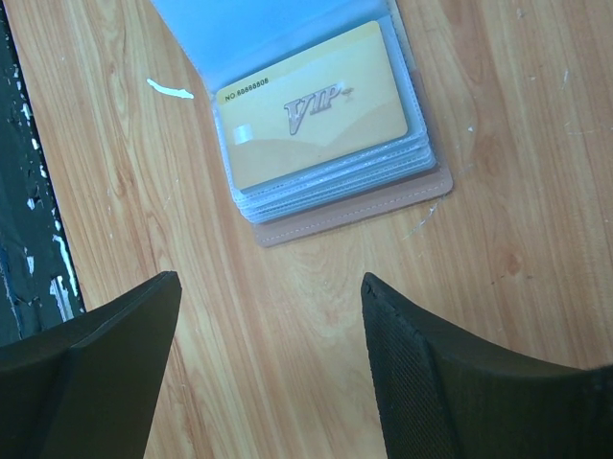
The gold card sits 7.5 in from the camera.
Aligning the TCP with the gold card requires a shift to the right.
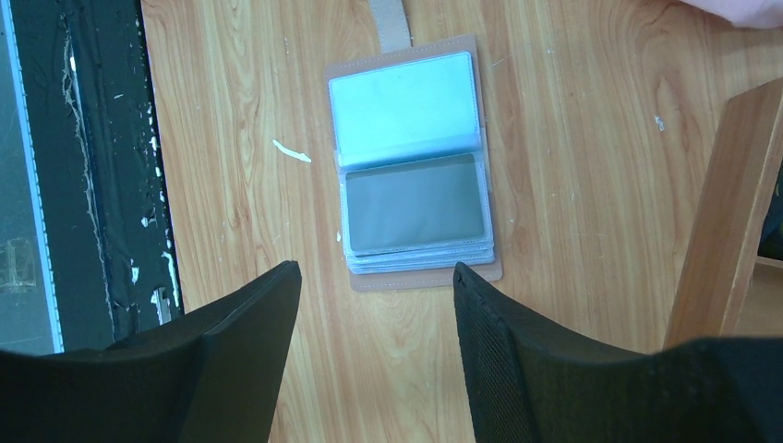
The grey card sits 10.0 in from the camera.
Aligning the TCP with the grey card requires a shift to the right.
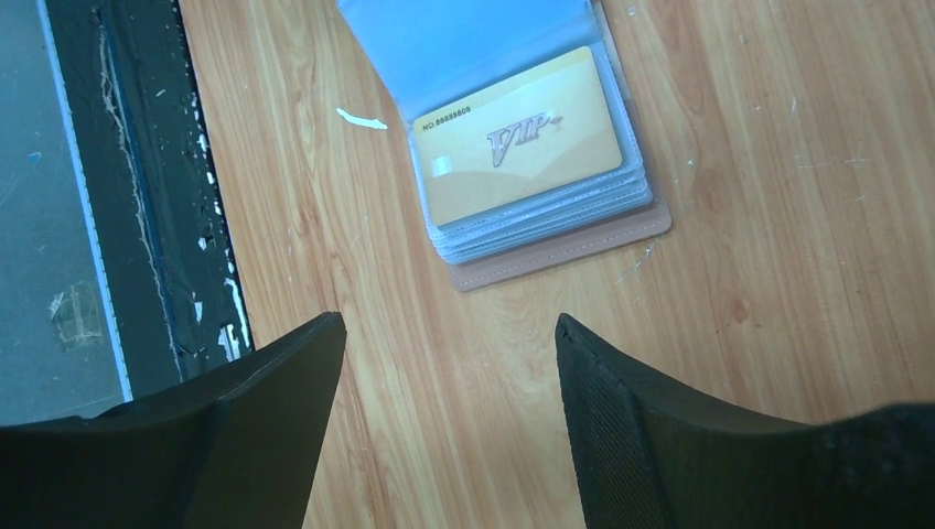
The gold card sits 7.9 in from the camera.
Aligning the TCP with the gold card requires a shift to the right.
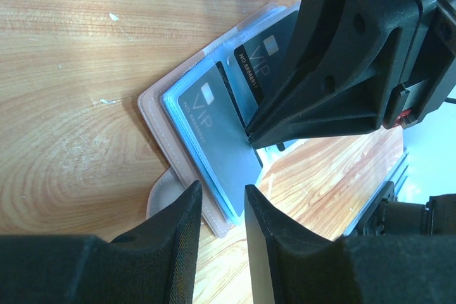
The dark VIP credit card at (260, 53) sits 7.1 in from the camera.
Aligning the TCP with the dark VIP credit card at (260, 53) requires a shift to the right.
